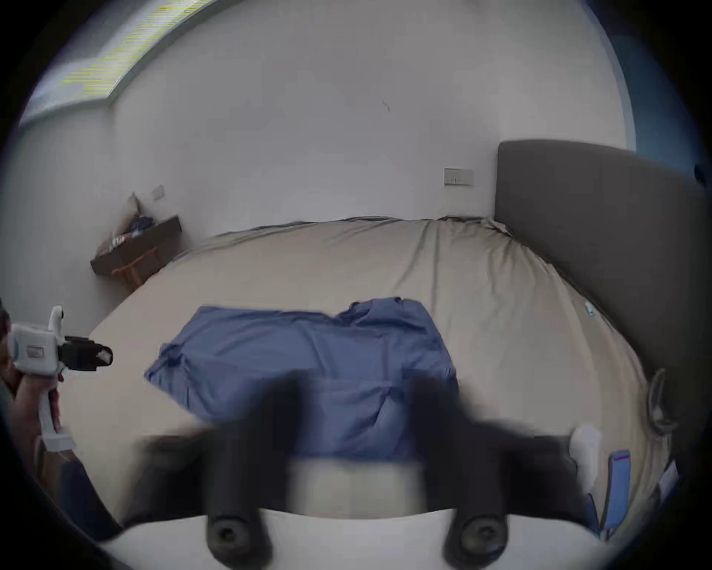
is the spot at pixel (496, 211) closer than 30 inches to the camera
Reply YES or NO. NO
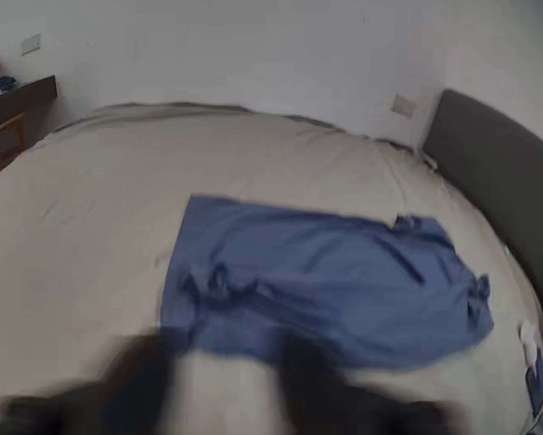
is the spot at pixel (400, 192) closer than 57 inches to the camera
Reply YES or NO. YES
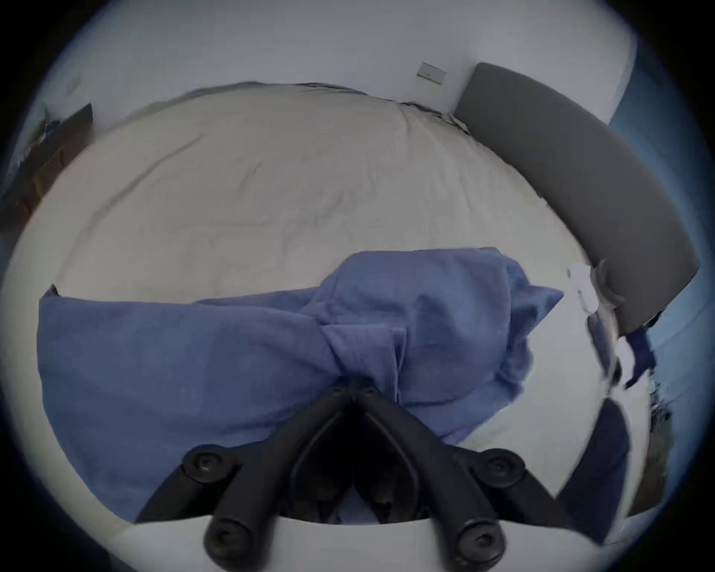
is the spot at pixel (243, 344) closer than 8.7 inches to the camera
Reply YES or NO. YES
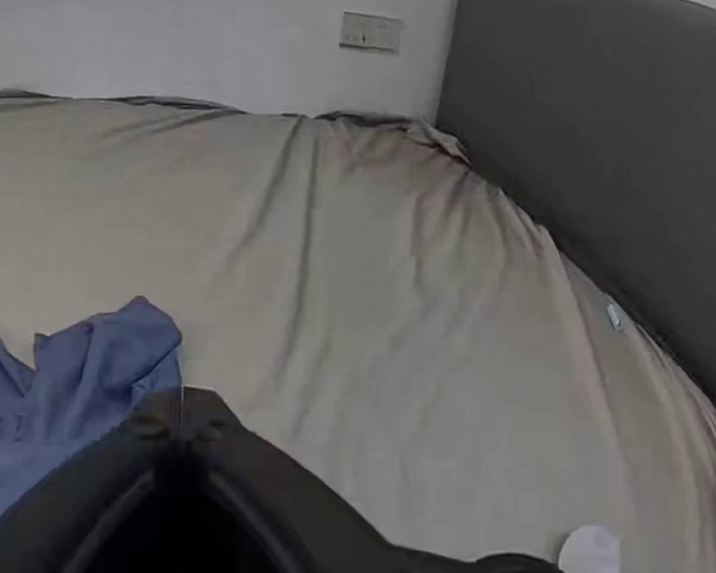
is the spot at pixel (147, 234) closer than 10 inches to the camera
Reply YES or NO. NO
